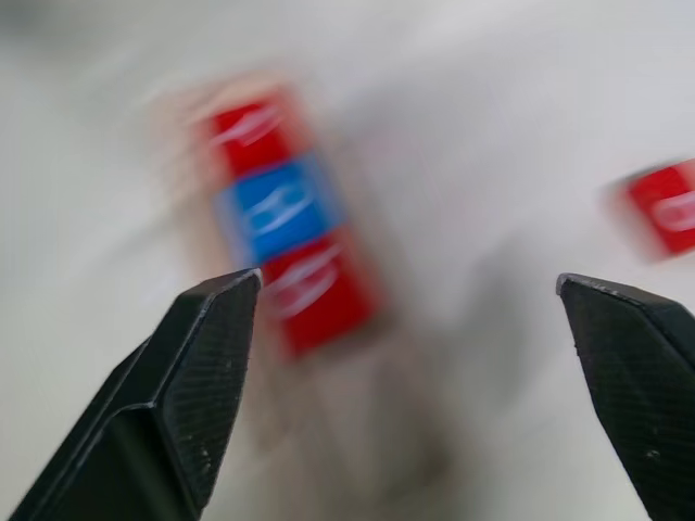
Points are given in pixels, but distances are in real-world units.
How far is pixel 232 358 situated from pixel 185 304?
0.02 metres

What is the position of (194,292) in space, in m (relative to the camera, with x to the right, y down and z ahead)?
(-0.028, 0.006, 0.080)

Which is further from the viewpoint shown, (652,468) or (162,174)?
(162,174)

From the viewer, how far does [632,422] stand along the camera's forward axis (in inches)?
2.96

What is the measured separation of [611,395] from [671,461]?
16 millimetres

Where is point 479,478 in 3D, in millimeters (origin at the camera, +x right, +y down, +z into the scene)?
(44, 71, 139)

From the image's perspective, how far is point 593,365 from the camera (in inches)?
3.51

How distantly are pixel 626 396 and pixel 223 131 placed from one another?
6.22 inches

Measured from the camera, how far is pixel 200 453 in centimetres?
6.9

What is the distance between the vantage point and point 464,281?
0.17 m

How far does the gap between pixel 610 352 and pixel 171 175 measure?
6.36 inches

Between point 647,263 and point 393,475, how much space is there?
0.13 meters

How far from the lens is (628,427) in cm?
7.6

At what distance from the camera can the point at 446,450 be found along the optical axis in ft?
0.47

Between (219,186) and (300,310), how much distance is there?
0.201ft

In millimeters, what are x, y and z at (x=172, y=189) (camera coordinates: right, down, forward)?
(-69, -28, 172)

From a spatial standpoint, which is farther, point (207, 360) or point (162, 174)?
point (162, 174)

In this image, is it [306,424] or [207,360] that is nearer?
[207,360]

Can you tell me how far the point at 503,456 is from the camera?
5.53 inches

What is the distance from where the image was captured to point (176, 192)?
17.1cm

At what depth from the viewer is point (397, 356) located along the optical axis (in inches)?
6.06
